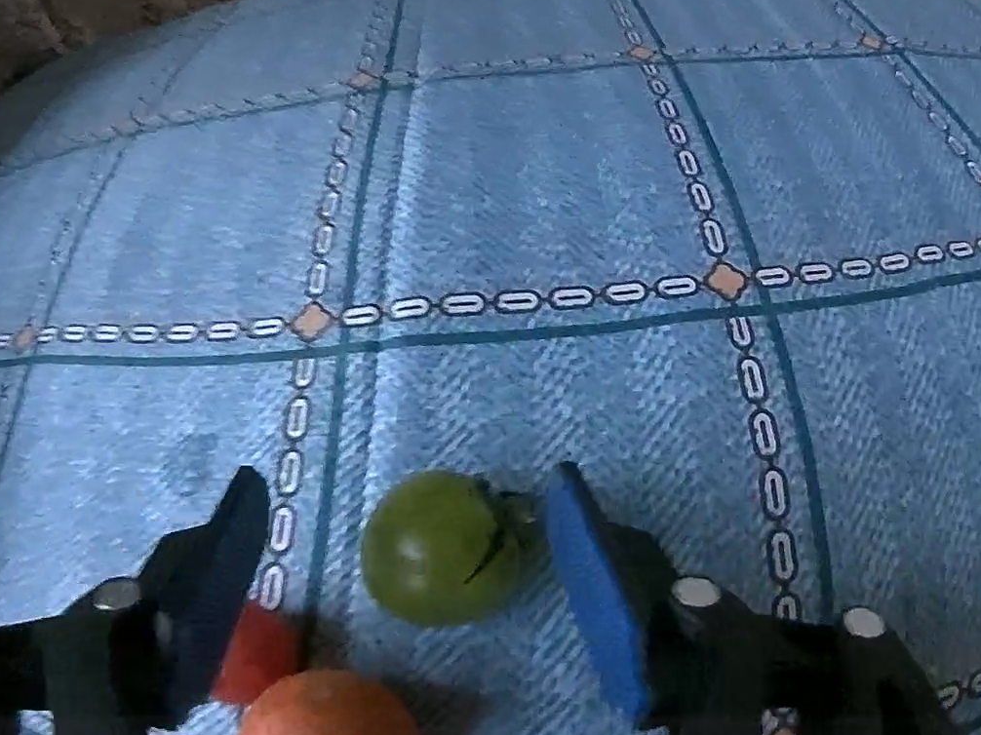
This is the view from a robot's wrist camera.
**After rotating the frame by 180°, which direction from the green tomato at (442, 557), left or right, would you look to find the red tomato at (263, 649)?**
right

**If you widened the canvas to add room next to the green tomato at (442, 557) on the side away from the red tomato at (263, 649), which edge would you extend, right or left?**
right

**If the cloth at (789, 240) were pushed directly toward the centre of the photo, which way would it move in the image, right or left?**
left

